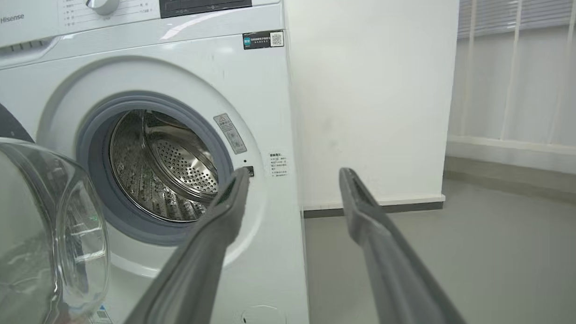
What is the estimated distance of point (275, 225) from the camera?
0.485 metres

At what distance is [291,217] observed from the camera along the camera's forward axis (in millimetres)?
476

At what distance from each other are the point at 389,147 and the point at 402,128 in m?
0.098

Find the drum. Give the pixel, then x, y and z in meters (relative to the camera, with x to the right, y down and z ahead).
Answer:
(165, 168), at (-0.470, 0.025, 0.880)

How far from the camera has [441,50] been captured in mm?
890

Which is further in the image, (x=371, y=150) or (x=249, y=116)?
(x=371, y=150)

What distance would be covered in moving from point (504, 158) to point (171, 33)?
1.732m

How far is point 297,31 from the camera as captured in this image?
88.1cm

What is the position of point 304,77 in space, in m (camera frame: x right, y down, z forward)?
(0.064, -0.344, 0.943)

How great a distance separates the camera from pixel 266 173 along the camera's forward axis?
44.6cm

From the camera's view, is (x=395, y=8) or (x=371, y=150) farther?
(x=371, y=150)

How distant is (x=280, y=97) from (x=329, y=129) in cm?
64.0

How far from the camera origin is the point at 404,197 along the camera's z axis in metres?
1.107

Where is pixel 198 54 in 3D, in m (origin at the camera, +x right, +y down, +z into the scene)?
(-0.154, -0.184, 0.392)

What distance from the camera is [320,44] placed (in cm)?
89.6

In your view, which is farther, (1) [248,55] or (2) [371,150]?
(2) [371,150]

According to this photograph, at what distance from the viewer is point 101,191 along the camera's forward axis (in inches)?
20.35

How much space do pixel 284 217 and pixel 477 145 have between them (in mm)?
1460
